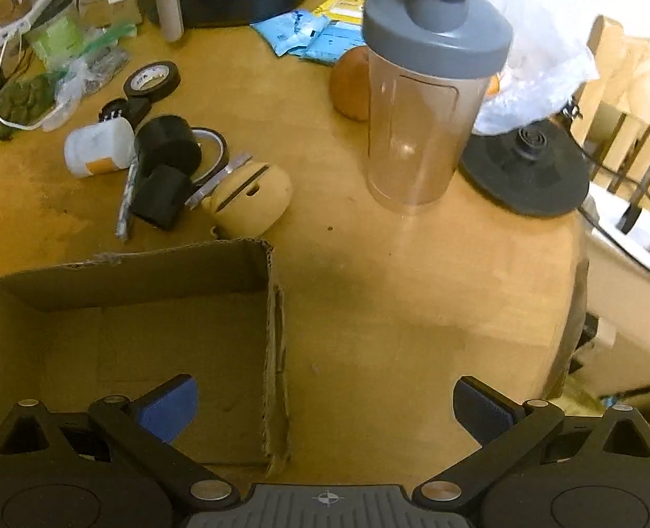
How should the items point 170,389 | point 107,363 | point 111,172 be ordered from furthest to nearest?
point 111,172 → point 107,363 → point 170,389

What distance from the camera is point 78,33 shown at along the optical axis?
0.467 m

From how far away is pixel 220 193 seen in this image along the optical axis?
297 mm

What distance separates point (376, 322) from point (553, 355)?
0.148 meters

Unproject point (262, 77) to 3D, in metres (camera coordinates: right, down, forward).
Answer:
(-0.073, -0.221, 0.423)

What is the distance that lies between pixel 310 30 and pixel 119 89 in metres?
0.263

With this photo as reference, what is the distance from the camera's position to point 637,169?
1.324ft

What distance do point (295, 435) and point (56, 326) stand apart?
22.7cm

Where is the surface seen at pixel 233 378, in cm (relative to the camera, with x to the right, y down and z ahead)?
(-6.5, 8.0, 26.3)

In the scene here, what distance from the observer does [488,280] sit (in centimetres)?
29.8

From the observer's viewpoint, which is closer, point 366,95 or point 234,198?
point 234,198

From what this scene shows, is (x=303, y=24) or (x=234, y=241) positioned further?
(x=303, y=24)

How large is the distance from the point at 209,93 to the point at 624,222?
0.590 meters

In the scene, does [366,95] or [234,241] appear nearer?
[234,241]

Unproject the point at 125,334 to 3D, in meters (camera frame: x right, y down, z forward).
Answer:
(-0.157, 0.054, 0.278)

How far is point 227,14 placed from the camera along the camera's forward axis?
0.467 meters

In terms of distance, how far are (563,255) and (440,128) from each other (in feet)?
0.574

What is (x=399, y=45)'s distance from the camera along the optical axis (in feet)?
0.600

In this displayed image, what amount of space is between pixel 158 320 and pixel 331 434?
0.156 meters

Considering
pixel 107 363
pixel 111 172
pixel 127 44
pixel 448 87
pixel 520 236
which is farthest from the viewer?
pixel 127 44

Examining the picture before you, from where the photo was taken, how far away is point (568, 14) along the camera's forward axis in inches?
11.90

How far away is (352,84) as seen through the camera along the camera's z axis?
34.1cm

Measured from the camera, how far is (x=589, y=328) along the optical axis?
1.293 feet
